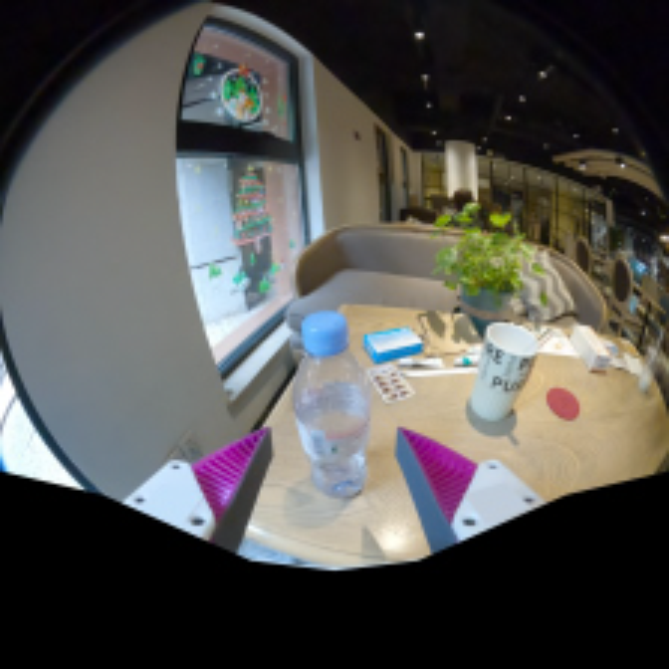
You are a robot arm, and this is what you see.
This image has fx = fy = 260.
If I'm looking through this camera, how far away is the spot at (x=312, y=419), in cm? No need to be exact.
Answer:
19 centimetres
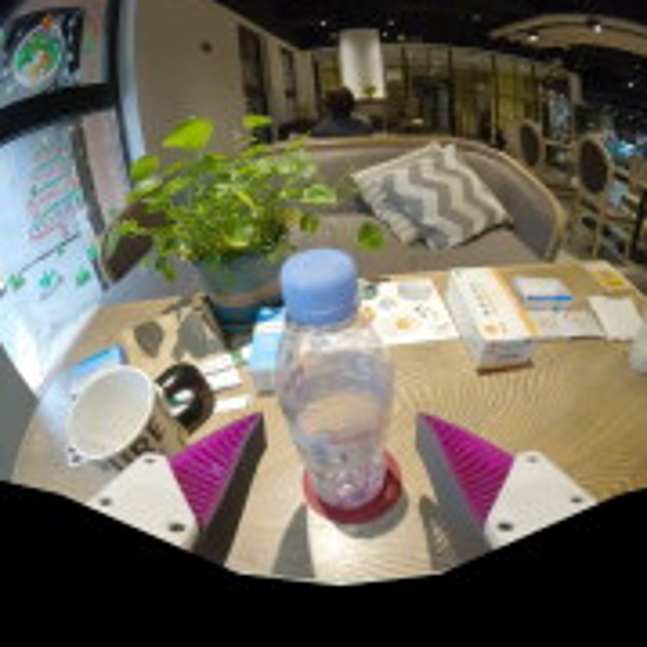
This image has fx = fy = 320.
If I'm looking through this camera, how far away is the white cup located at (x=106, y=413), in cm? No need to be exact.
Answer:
21 centimetres
